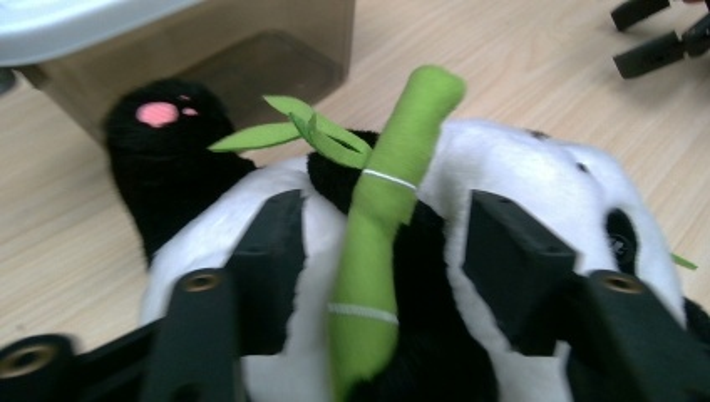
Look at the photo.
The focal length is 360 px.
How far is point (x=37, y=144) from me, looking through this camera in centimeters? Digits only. 28.5
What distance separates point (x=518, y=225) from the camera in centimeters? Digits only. 7.9
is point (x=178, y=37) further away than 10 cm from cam yes
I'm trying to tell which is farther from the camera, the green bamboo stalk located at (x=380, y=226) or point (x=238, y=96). point (x=238, y=96)
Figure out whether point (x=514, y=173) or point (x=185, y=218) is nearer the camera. point (x=514, y=173)
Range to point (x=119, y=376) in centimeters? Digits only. 6.1
